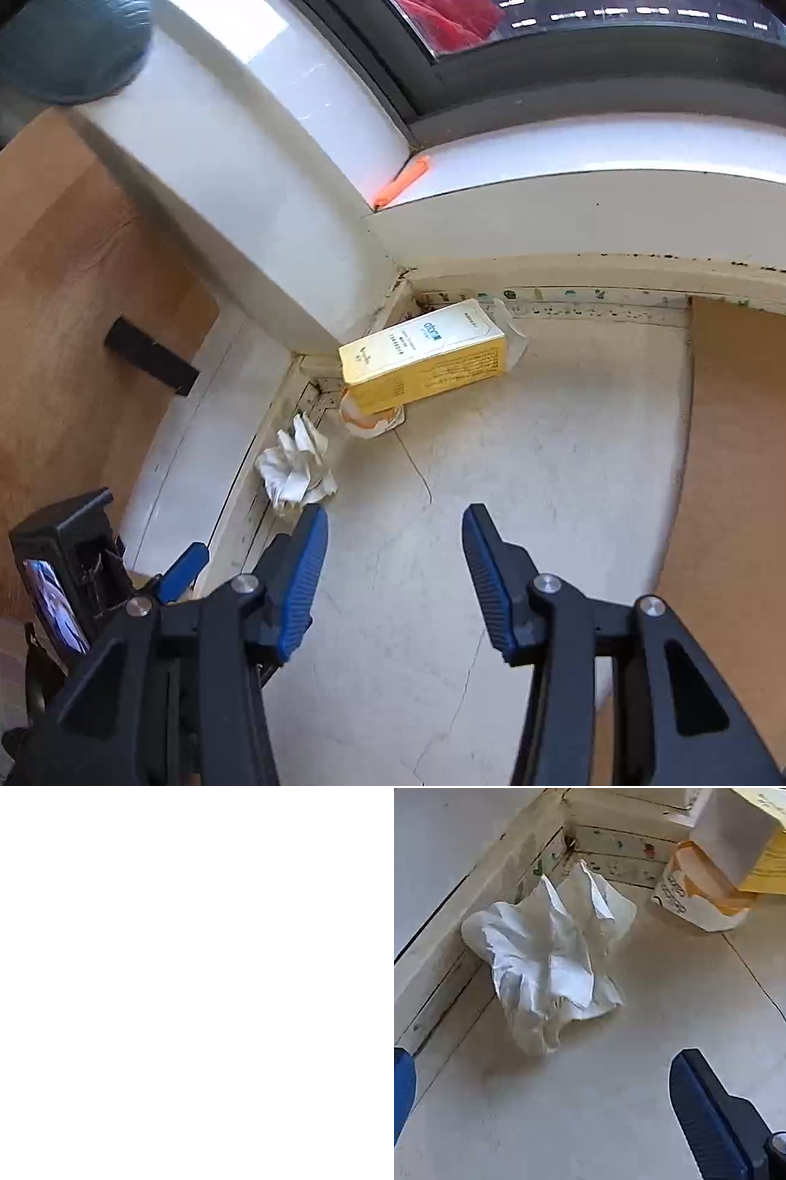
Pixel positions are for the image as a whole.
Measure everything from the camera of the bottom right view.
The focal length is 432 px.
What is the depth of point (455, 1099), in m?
0.20
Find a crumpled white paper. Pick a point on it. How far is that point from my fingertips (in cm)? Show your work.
Where the fingertips would meet: pixel (535, 1057), depth ≈ 13.1 cm
Crumpled white paper: pixel (556, 958), depth ≈ 19.6 cm
Forward = object depth - fingertip depth = 19.6 - 13.1 = 6.5 cm
Right of the fingertips ≈ 1.0 cm
Down from the fingertips ≈ -2.9 cm
Straight-line distance = √(forward² + right² + down²) = √(6.5² + 1.0² + (-2.9)²) = 7.2 cm
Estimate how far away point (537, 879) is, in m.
0.26
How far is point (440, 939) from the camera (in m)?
0.21
